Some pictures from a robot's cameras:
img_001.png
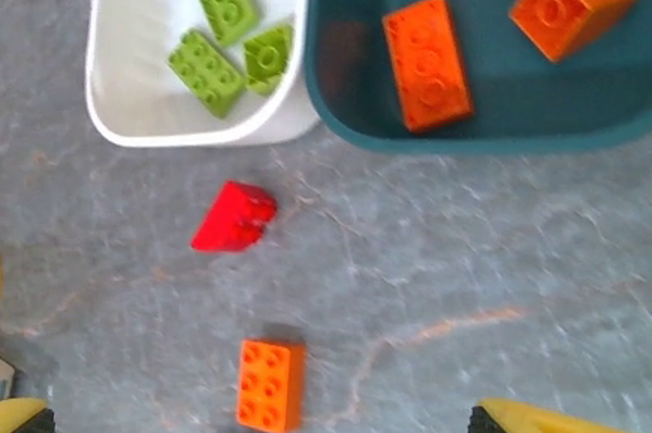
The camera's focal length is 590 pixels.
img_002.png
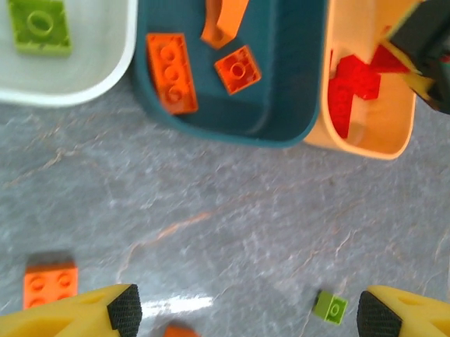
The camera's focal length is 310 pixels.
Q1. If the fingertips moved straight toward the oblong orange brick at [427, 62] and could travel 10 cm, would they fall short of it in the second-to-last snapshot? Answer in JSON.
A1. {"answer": true}

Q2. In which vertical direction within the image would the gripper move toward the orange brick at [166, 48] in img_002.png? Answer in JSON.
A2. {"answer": "up"}

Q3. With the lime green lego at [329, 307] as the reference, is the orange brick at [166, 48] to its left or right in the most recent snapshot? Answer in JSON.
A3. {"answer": "left"}

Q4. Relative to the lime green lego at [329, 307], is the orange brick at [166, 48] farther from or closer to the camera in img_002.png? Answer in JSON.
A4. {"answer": "closer"}

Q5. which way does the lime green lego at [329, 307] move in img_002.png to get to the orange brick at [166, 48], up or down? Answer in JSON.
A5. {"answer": "up"}

